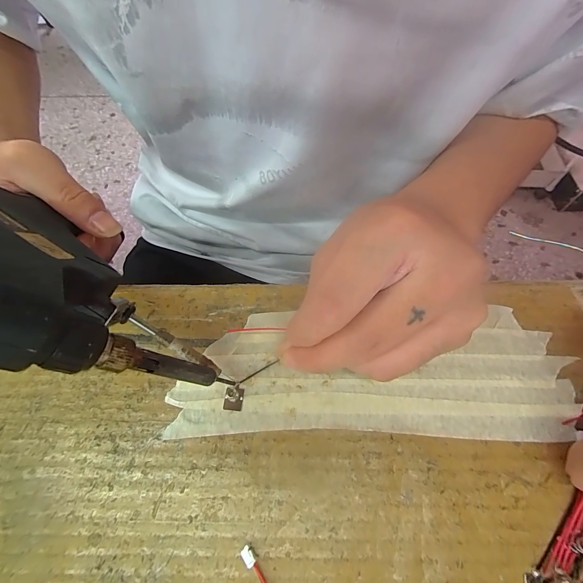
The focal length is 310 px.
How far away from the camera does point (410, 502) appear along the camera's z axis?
13.8 cm

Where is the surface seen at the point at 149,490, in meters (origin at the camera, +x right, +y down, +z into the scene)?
(-0.065, 0.091, 0.142)

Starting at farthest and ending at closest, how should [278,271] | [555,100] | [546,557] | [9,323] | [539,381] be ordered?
[278,271] > [555,100] > [539,381] > [546,557] > [9,323]

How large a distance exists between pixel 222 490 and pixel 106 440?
6.3 cm

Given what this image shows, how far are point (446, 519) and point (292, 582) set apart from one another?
70mm

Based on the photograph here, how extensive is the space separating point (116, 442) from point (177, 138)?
22.6 cm

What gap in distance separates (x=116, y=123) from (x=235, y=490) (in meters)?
1.79

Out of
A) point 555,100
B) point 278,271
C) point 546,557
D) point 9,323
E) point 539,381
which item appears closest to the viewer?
point 9,323

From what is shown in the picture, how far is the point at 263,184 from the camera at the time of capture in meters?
0.26

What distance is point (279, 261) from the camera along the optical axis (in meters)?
0.36

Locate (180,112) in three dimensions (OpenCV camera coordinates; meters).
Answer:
(-0.082, -0.133, 0.229)

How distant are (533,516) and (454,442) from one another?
0.130 ft

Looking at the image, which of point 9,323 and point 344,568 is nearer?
point 9,323

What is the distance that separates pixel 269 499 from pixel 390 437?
0.06m

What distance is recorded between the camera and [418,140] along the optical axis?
23.0cm

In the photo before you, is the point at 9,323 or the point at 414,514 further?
the point at 414,514

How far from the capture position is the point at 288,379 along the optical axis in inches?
6.43

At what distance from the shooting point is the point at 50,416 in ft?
0.52

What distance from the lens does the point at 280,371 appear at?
165mm

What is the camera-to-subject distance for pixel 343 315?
0.12 m

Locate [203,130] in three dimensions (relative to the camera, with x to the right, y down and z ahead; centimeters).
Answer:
(-7.0, -12.8, 24.6)

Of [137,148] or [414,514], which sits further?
[137,148]

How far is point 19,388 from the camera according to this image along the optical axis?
16.3 cm
